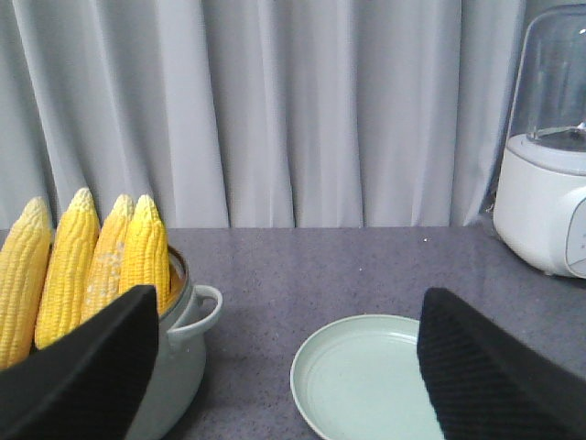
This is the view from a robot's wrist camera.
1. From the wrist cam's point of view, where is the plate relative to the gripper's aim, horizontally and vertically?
Move the gripper 2.8 in to the right and 11.2 in down.
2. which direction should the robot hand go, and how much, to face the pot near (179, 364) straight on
Move 4.1 in to the left and 8.7 in down.
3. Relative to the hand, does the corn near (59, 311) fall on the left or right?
Left, judging by the image.
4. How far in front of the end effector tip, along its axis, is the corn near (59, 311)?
I'd say 11.7 in.
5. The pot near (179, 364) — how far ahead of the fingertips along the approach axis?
Approx. 9.6 in.
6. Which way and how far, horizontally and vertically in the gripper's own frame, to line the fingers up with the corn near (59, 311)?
The alignment correction needed for the corn near (59, 311) in the gripper's frame is 9.2 in to the left and 7.7 in down.
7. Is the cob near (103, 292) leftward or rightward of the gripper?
Pretty sure it's left.
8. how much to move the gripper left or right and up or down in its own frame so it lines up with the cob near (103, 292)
The in-plane displacement from the gripper axis to the cob near (103, 292) amounts to 7.5 in to the left and 7.0 in down.
